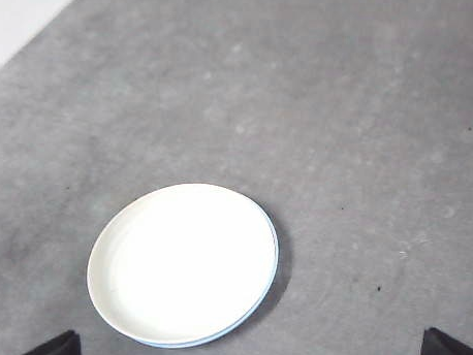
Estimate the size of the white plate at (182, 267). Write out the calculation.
True span ≈ 19.5 cm
Opposite edges: (143, 342), (221, 187)
Span in the image = √((221 − 143)² + (342 − 187)²) = 174 px
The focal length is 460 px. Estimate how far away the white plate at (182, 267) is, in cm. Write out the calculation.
Depth = focal length × true span ÷ span in the image = 460 × 19.5 ÷ 174 = 51.6 cm
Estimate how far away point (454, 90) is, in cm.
59.1
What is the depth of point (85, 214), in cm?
59.9
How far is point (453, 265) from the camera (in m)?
0.46
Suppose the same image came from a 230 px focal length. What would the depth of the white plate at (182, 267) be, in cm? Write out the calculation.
Depth = focal length × true span ÷ span in the image = 230 × 19.5 ÷ 174 = 25.8 cm
